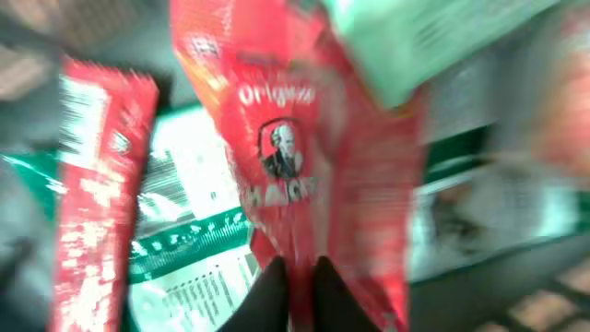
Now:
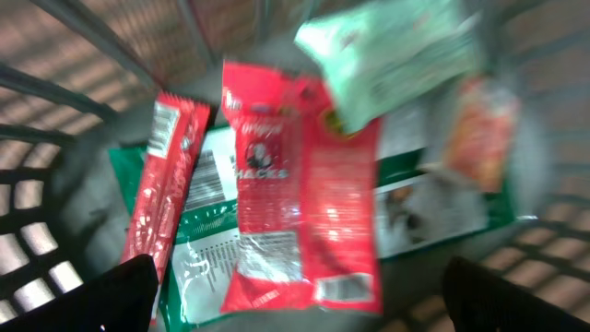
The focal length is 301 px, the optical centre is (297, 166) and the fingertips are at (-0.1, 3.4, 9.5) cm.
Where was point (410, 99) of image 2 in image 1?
[479, 48]
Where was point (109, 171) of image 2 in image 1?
[17, 185]
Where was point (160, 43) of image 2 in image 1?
out of view
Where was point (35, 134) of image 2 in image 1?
out of view
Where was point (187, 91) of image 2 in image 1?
[111, 56]
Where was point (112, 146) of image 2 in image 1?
[13, 148]
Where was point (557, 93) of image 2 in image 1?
out of view
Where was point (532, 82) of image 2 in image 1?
out of view
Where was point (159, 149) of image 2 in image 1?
[79, 155]
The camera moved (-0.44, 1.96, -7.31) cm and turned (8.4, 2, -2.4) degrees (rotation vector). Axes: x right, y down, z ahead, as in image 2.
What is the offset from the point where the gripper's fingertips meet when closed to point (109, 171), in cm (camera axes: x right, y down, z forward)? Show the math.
In image 1: (17, 185)
Lens distortion: small
With the camera's turn undone = (17, 185) rotated by (-8.4, -2, 2.4) degrees = (-10, 219)
Parallax in x = -10 - 109 = -119 px
Pixels from centre = -10 - 297 = -307 px
Depth = (focal length * move right - pixels from centre * move ahead) / parallax = (301 * (-0.44) - (-307) * (-7.31)) / (-119) = (-132.44 - 2244.17) / (-119) = -2376.61 / (-119) = 20.0 cm
Right of the camera ~ -12.7 cm
Down from the camera ~ 0.3 cm
Offset = (right, down, depth) - fingertips = (-12.7, 0.3, 20.0) - (-0.1, 3.4, 9.5) = (-12.6, -3.1, 10.5) cm
Would closing now pinch that exact spot? no
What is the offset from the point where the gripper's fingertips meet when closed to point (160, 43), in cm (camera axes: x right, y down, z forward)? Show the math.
In image 1: out of view, so can't triangulate
Depth ~ 14.3 cm
Right of the camera = (x - centre x) * depth / focal length = (160 - 297) * 14.3 / 301 = -6.5 cm
Down from the camera = (y - centre y) * depth / focal length = (43 - 166) * 14.3 / 301 = -5.8 cm
Offset = (right, down, depth) - fingertips = (-6.5, -5.8, 14.3) - (-0.1, 3.4, 9.5) = (-6.4, -9.2, 4.8) cm
Would closing now pinch that exact spot? no
